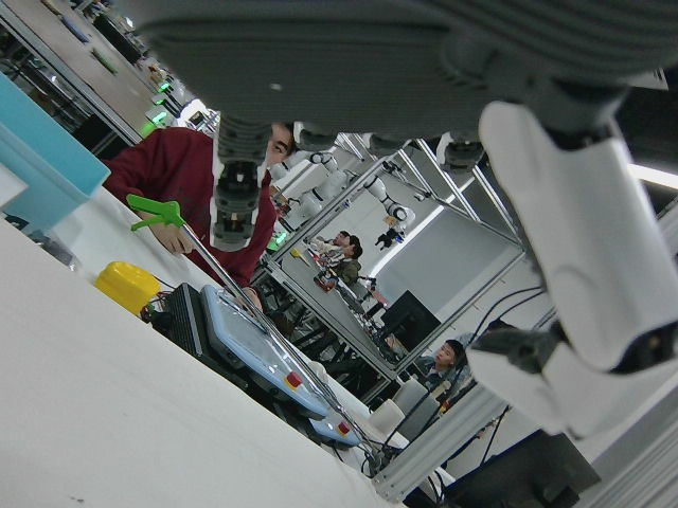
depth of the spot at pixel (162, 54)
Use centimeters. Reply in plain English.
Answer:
Roughly 8.7 centimetres.
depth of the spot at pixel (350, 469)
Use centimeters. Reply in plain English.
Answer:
85.1 centimetres from the camera.
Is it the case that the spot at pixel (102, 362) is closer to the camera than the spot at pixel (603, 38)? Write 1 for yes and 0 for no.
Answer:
0
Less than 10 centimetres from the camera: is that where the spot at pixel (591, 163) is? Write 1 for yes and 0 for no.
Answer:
1
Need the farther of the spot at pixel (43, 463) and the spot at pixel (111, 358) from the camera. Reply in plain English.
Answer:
The spot at pixel (111, 358), it's more distant.
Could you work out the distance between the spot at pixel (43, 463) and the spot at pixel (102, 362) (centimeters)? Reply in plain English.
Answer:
Close to 15.9 centimetres.
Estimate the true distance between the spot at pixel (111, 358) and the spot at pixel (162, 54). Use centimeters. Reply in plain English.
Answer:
~50.7 centimetres
